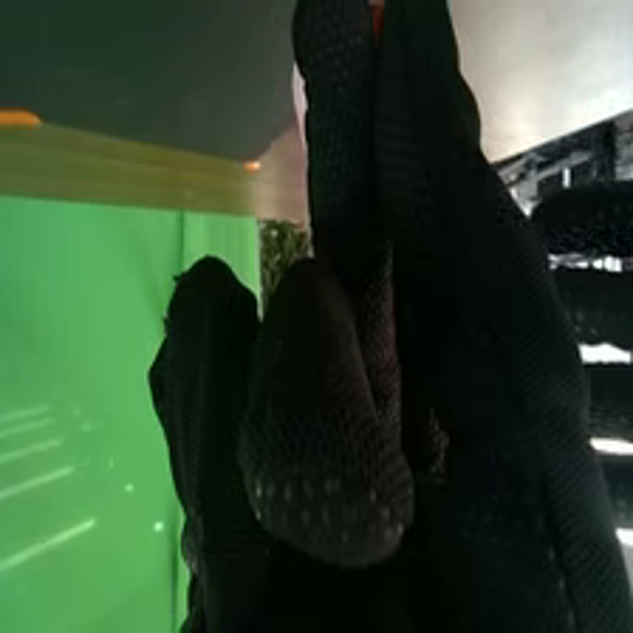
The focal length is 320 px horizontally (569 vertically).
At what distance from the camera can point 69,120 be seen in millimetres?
167

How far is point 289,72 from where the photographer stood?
15.4 centimetres

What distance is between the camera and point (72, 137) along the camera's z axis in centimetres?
18.1

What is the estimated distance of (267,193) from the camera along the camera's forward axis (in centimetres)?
29.6

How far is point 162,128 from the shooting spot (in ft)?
0.603

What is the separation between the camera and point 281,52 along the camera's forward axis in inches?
5.56

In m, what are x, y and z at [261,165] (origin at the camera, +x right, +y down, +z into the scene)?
(-0.044, -0.063, 0.241)

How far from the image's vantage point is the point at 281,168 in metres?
0.253

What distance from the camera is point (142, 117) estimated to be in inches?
6.77

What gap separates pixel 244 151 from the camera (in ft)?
0.714
